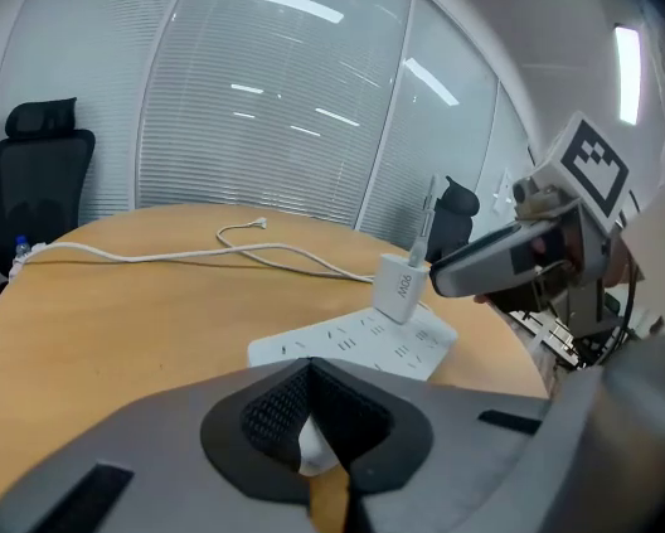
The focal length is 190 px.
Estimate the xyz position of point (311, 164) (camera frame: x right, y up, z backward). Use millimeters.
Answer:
(-85, 459, -784)

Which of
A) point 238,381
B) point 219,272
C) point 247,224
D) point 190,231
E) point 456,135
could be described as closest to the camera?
point 238,381

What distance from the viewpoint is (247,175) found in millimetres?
695

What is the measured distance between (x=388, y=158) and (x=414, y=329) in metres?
0.985

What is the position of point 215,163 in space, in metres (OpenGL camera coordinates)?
(-0.456, 0.421, -0.617)

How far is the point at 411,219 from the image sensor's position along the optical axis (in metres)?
1.172

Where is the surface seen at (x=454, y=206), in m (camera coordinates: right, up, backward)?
(0.704, 0.344, -0.988)

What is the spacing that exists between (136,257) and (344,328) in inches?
10.61

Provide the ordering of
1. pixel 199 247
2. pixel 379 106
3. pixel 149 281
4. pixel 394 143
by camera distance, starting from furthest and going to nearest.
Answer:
pixel 394 143 → pixel 379 106 → pixel 199 247 → pixel 149 281

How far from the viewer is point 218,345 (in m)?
0.123

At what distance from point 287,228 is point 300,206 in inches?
14.37

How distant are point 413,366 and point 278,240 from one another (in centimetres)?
35.5

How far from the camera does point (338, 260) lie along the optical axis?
1.281ft

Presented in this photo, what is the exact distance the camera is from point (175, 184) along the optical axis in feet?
1.890

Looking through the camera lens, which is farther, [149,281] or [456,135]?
[456,135]

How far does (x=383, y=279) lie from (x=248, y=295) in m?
0.145

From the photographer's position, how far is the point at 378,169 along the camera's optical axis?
91.4 cm

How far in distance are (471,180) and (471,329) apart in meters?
1.566

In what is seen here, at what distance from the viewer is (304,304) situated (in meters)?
0.211

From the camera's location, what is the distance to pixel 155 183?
1.747ft

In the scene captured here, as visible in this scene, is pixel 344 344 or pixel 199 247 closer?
pixel 344 344

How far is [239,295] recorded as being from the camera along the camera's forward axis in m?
0.189

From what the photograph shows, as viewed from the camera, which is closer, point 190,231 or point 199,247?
point 199,247
